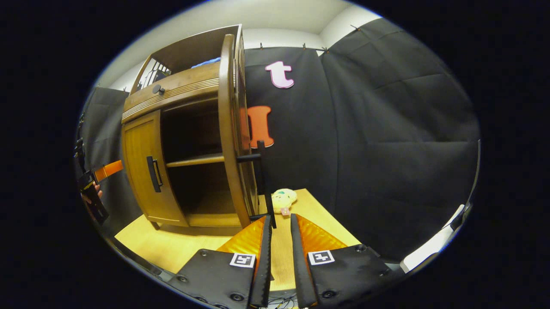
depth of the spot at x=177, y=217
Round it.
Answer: 15 in.
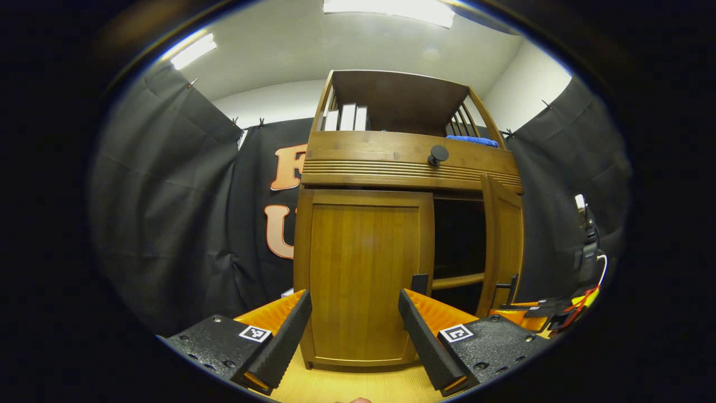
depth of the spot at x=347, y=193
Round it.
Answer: 13 in.
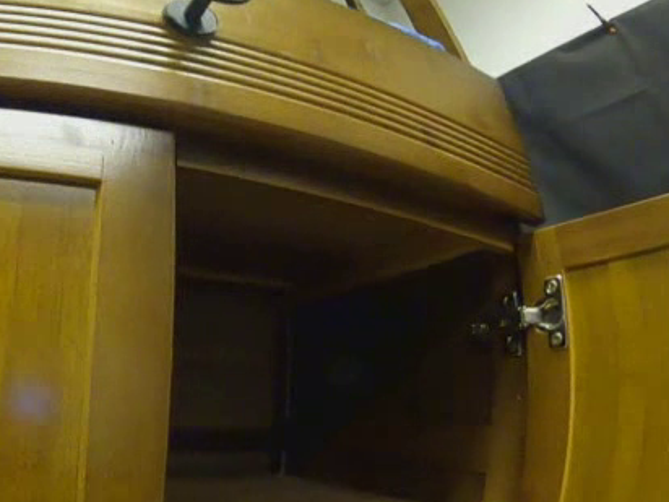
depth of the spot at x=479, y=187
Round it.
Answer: 14 in.
